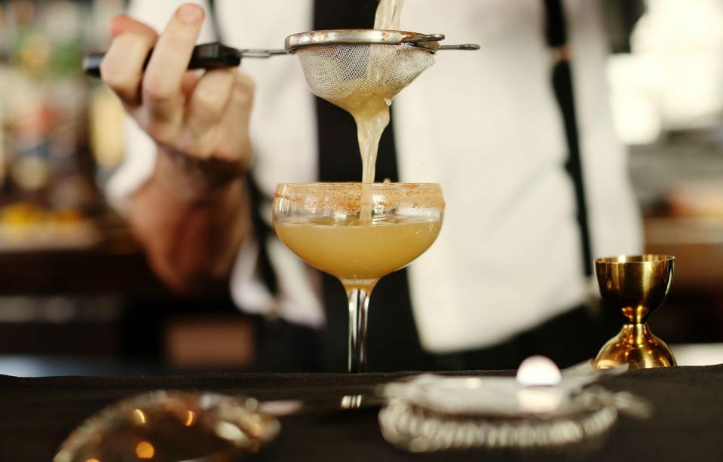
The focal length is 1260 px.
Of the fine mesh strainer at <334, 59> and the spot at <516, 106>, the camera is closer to the fine mesh strainer at <334, 59>.
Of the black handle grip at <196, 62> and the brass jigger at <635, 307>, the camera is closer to the brass jigger.
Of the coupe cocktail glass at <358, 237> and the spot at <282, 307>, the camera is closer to the coupe cocktail glass at <358, 237>.
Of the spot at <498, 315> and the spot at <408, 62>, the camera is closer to the spot at <408, 62>.
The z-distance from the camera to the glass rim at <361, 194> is 0.703 metres.
